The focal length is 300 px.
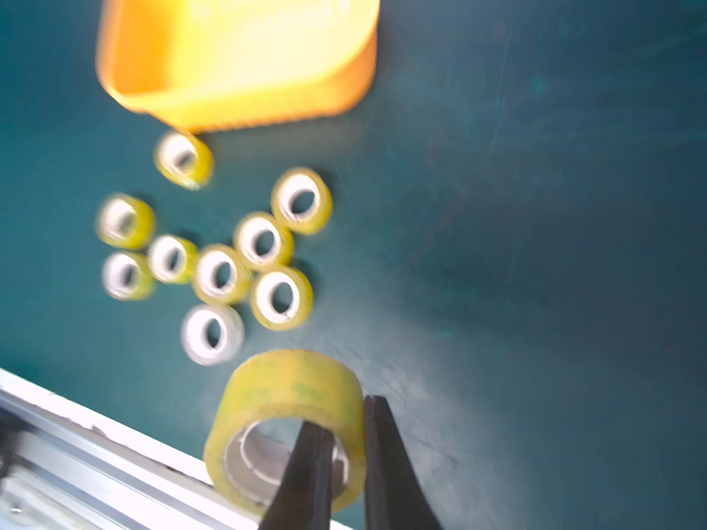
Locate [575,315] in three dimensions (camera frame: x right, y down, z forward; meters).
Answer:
(0.153, 0.033, 0.219)

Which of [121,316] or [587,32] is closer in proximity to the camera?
[587,32]

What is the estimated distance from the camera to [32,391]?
0.292m

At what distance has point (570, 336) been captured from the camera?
8.58 inches

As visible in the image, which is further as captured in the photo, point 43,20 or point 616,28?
point 43,20

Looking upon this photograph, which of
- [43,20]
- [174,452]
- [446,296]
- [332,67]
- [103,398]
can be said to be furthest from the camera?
[43,20]

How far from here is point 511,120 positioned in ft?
0.803

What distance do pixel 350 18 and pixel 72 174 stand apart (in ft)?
1.156

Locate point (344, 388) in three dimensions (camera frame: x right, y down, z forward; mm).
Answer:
(-3, 32, 85)

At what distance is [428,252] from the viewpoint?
242mm

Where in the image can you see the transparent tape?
(292, 385)

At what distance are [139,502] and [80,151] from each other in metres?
0.356

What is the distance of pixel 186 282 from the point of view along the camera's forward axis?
278 millimetres

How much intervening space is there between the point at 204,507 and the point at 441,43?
422mm

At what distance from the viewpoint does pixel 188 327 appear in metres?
0.253

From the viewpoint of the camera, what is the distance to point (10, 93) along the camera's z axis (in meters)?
0.366

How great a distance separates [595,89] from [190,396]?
0.408m

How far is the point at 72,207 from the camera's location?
12.49 inches
